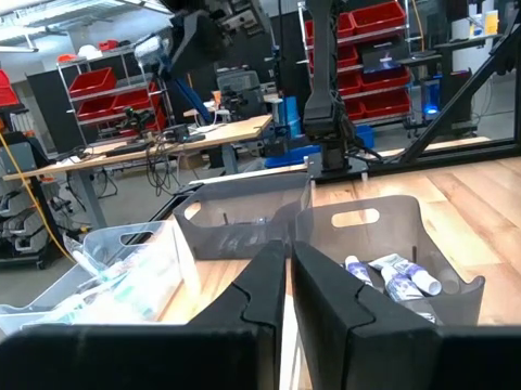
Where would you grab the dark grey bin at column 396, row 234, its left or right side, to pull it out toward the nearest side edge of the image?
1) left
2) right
2) right
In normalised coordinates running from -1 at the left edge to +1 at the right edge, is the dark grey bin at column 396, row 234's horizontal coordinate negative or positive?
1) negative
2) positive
2) positive
